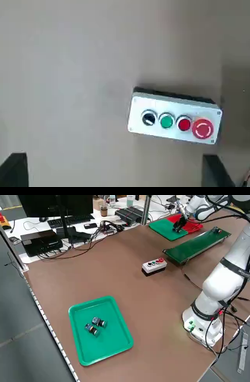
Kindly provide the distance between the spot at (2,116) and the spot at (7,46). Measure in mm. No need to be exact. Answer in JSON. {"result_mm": 151}
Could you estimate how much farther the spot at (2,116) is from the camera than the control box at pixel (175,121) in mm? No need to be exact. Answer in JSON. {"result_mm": 89}
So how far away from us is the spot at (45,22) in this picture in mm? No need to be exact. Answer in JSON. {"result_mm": 587}
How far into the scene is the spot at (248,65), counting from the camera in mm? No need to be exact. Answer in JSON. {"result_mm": 595}
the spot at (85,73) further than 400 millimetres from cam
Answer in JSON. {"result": true}
